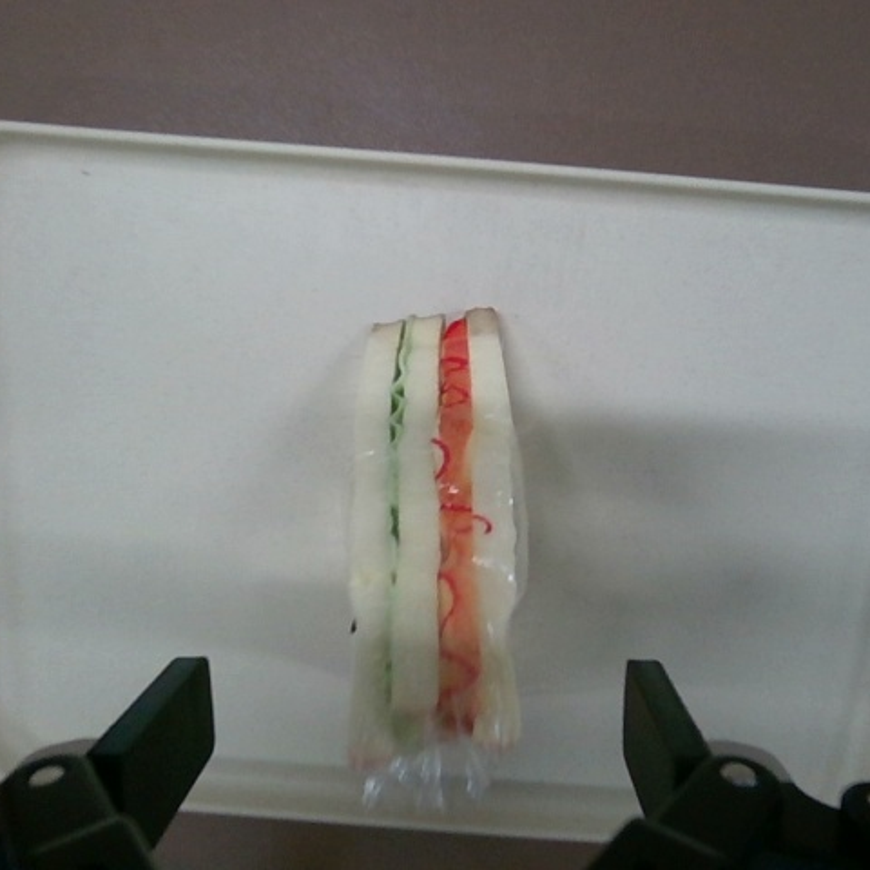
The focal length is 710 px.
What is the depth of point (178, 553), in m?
0.280
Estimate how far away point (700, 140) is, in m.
0.245
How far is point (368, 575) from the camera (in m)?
0.199
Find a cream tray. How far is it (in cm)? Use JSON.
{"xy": [762, 454], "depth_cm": 26.8}
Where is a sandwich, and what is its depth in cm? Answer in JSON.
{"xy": [434, 544], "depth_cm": 20.2}
